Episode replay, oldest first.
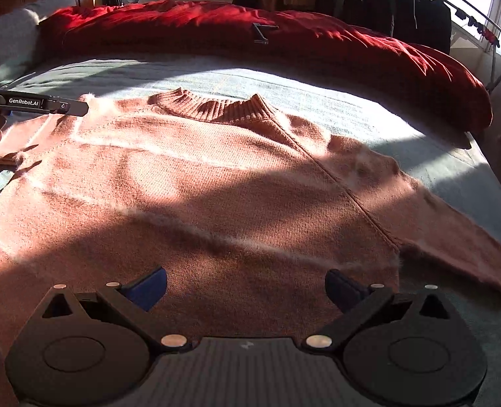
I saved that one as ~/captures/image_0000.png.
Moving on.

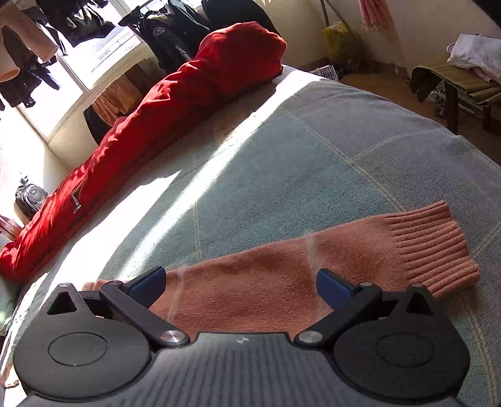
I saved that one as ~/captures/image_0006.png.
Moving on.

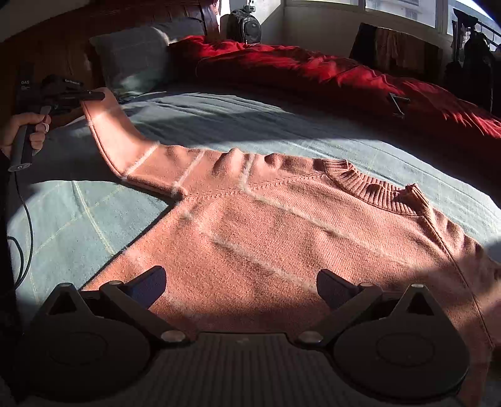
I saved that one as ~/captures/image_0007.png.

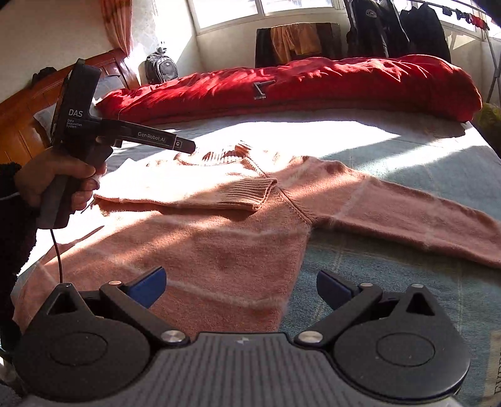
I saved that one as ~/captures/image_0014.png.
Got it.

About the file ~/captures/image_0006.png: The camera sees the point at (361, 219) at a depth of 17 centimeters.
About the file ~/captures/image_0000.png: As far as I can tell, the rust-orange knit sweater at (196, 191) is 23 centimeters from the camera.
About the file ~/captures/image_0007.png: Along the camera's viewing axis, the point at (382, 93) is 52 centimeters out.
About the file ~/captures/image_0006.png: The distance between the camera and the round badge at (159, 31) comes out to 91 centimeters.
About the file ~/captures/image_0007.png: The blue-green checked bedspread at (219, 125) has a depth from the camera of 53 centimeters.
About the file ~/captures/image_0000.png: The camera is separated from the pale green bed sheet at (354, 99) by 45 centimeters.
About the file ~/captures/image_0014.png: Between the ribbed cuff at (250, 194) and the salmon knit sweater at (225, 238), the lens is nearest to the salmon knit sweater.
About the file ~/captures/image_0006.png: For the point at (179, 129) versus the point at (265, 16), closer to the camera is the point at (179, 129).
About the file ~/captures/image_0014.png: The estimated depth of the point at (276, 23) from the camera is 170 centimeters.
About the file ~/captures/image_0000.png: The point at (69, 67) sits 54 centimeters from the camera.
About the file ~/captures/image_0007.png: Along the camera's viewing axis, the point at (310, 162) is 39 centimeters out.
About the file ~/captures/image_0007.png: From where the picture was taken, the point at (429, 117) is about 43 centimeters away.
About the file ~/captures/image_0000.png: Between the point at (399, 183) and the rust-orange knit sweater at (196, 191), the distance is 25 centimeters.
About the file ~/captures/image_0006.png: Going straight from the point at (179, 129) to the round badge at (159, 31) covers 91 centimeters.
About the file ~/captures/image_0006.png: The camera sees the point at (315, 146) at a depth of 26 centimeters.
